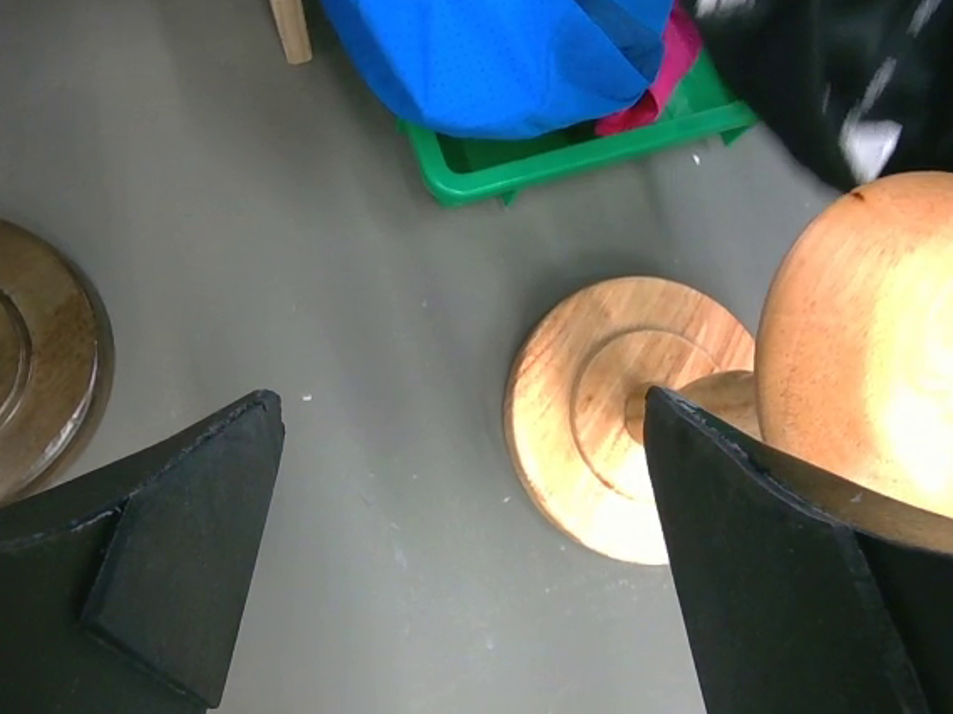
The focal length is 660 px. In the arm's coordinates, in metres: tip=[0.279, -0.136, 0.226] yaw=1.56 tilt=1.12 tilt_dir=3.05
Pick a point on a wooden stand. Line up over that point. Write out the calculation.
Wooden stand: pixel (873, 312)
Where the gripper would land: (404, 452)
Gap right in the picture ≈ 0.095 m
Gap up in the picture ≈ 0.021 m
Picture right, in the arm's axes = (cos(yaw), sin(yaw)) = (cos(1.56), sin(1.56)) = (0.011, 1.000)
Picture up, in the arm's axes = (-sin(yaw), cos(yaw)) = (-1.000, 0.011)
Move = gap right · picture right + gap up · picture up = 0.095 · (0.011, 1.000) + 0.021 · (-1.000, 0.011) = (-0.020, 0.095) m
Goal = tip + move = (0.279, -0.136) + (-0.020, 0.095) = (0.259, -0.041) m
Distance to move = √((-0.020)² + 0.095²) = 0.097 m
Lined up before the move (within 0.02 m)? 0.097 ≥ 0.02, so no
